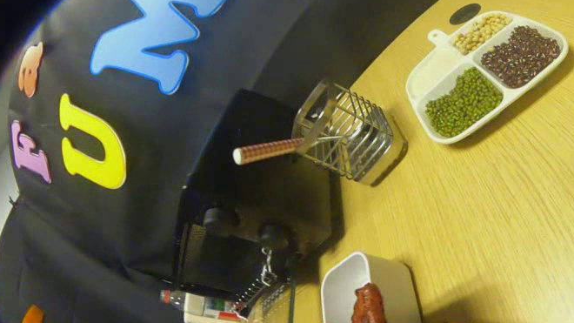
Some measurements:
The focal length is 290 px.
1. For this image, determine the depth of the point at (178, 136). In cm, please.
66.8 cm
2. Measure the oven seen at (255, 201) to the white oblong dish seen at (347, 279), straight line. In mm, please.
143 mm
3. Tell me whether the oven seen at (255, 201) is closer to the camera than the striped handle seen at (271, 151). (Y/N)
N
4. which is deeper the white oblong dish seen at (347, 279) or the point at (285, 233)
The point at (285, 233)
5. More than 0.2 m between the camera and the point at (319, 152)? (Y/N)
Y
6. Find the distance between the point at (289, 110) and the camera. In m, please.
0.470 m
